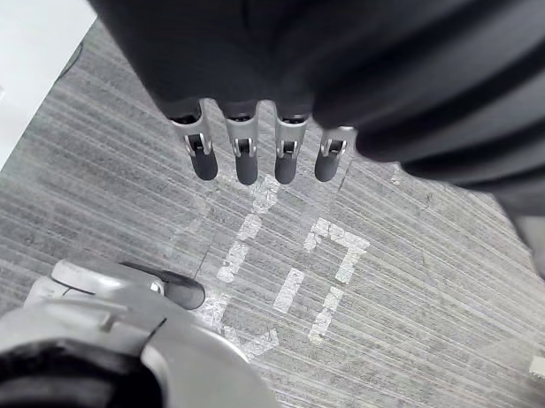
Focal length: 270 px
Q: Tell me the distance between the camera and the surface at [396, 319]. In meters, please.
A: Its depth is about 0.675 m.
Q: Is the surface at [129, 150] at less than 0.9 m from the camera?
A: Yes.
Q: Give the 3D distance separating the surface at [341, 285] and the surface at [129, 150]. In meters, please.
A: Around 0.551 m.
Q: If I'm looking through this camera, how far away is the surface at [226, 186], in meters?
A: Approximately 0.582 m.
Q: The surface at [535, 360] vs the surface at [108, 116], which is nearer the lens?
A: The surface at [108, 116] is closer to the camera.
Q: How far back from the lens is the surface at [341, 285], in meters?
A: Looks like 0.643 m.
